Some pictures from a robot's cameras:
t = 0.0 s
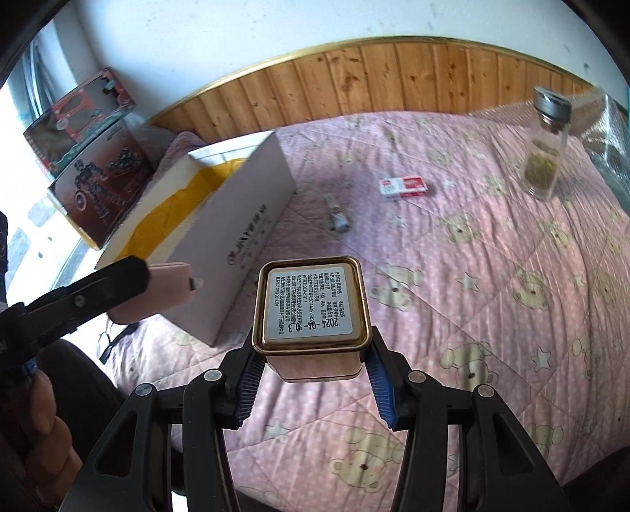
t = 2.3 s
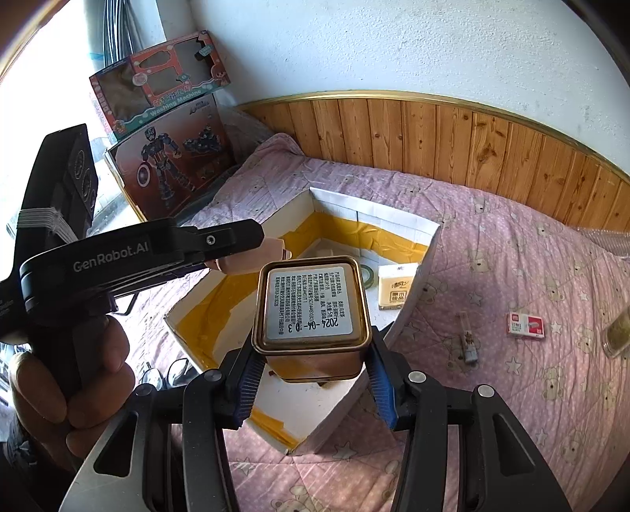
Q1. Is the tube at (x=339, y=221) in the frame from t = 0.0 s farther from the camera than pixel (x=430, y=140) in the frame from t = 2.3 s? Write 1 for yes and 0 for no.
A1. 0

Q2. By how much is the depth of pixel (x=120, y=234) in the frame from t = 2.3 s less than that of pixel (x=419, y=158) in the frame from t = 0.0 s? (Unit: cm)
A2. 32.2 cm

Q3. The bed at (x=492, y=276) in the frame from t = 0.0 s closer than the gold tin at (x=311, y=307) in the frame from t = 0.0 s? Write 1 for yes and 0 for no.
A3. 0

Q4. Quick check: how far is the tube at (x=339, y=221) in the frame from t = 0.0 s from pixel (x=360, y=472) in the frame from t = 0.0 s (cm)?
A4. 30.2 cm

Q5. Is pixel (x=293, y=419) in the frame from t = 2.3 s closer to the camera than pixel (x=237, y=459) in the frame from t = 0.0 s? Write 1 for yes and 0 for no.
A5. 0

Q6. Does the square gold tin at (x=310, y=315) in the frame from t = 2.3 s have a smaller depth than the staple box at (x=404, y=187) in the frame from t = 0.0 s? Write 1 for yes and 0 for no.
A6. 1

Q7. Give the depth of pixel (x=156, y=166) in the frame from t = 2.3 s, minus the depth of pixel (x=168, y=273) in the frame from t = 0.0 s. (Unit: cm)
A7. 47.8 cm

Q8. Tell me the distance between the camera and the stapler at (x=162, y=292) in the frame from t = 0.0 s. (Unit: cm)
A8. 10.8 cm

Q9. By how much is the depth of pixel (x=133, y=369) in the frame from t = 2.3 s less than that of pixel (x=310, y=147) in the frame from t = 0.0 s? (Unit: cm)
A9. 17.7 cm

